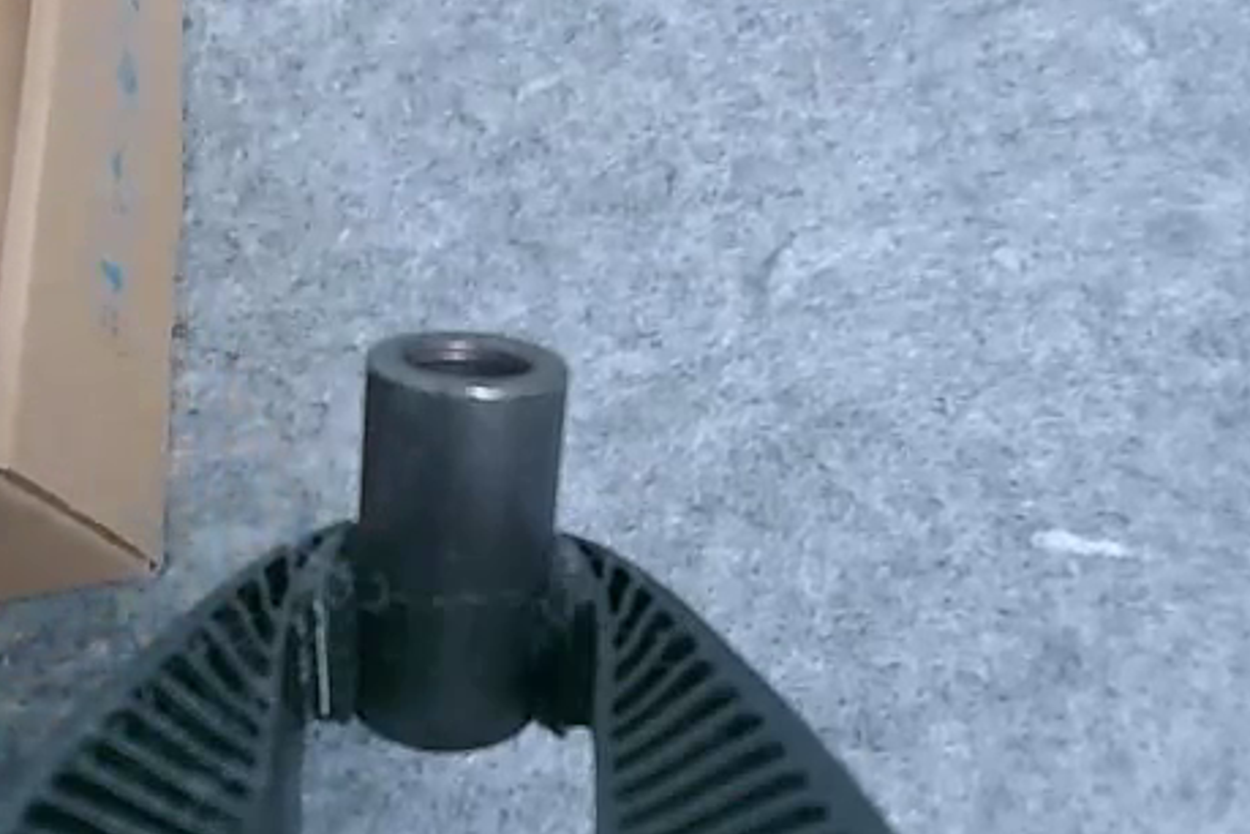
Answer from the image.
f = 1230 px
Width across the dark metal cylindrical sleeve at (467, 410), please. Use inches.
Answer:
It measures about 0.7 inches.
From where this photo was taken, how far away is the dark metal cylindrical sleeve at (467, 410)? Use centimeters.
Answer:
Roughly 10.7 centimeters.
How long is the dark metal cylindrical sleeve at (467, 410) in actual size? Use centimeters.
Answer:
About 3.9 centimeters.
